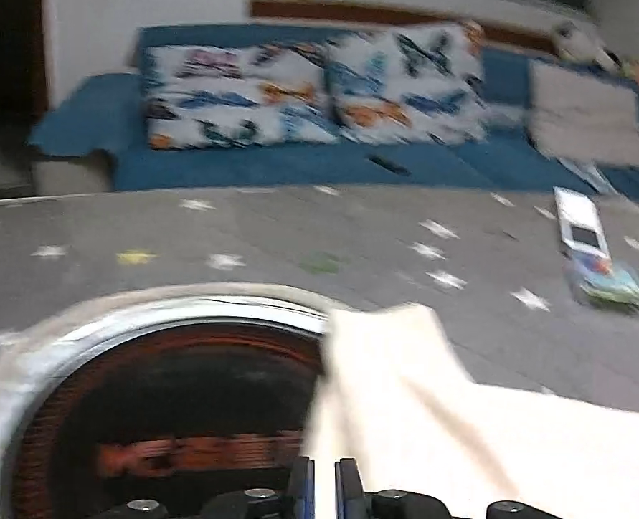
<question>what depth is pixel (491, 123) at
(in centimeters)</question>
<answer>~208.6 cm.</answer>
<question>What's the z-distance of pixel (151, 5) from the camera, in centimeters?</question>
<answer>~179.3 cm.</answer>
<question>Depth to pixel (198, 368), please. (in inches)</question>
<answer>~12.4 in.</answer>
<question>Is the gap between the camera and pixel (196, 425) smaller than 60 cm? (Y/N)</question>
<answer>Y.</answer>
